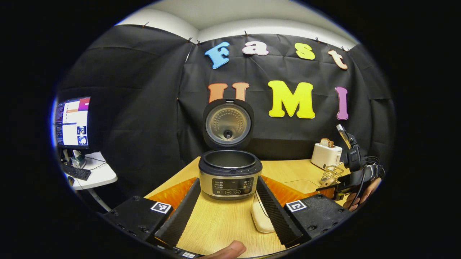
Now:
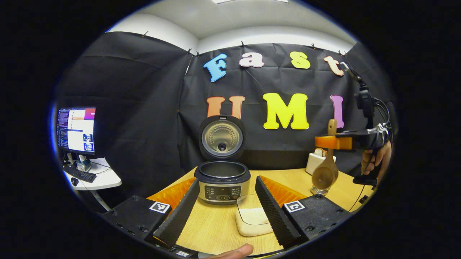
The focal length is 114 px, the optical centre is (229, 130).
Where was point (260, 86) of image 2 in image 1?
[265, 73]
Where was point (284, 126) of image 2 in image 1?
[290, 114]
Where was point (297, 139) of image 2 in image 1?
[303, 128]
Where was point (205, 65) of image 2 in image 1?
[206, 53]
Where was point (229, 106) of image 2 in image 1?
[233, 93]
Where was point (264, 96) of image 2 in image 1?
[269, 83]
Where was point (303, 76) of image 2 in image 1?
[308, 66]
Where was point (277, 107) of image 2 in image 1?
[282, 95]
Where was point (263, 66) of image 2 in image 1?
[268, 55]
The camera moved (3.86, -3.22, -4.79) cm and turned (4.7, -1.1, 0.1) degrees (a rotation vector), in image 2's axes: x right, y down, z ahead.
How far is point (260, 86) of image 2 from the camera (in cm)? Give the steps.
Same point in image 1: (265, 73)
Lens distortion: too large to triangulate
Depth by eye ≈ 79.4 cm
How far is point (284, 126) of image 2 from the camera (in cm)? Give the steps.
Same point in image 1: (290, 114)
Lens distortion: too large to triangulate
Depth by eye ≈ 73.8 cm
